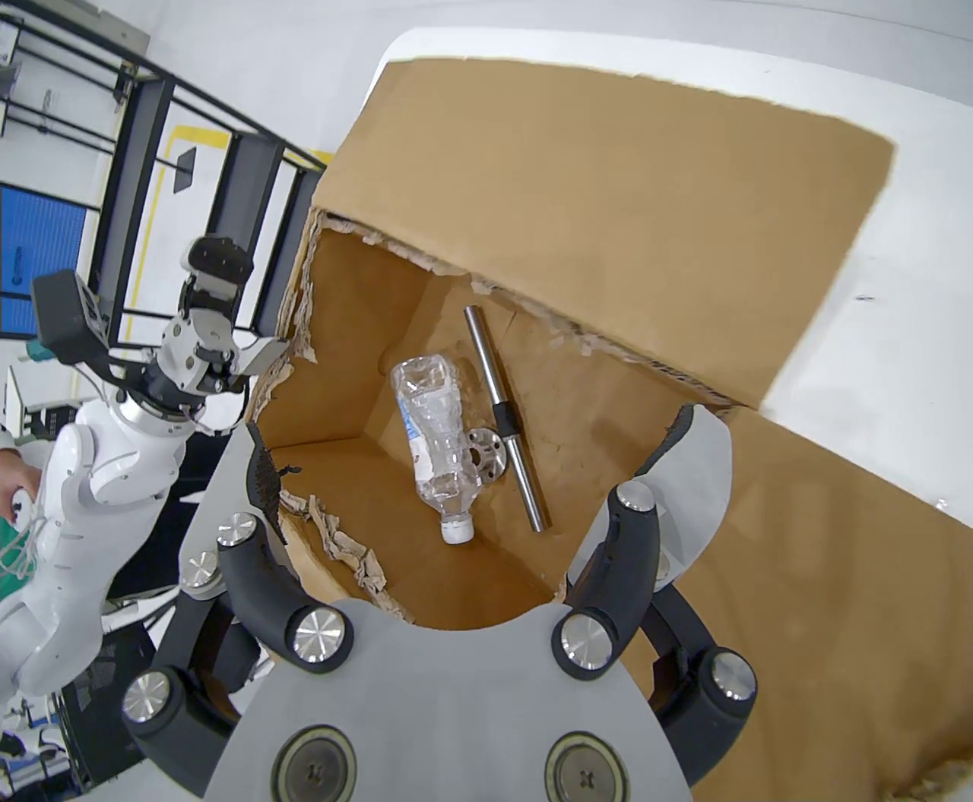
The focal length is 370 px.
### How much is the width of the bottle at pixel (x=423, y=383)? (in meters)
Looks like 0.055 meters.

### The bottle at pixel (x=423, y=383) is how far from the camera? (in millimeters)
Estimated at 347 millimeters.

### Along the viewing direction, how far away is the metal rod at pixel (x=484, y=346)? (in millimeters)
It's roughly 353 millimeters from the lens.

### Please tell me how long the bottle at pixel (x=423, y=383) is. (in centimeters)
around 17.5 centimeters

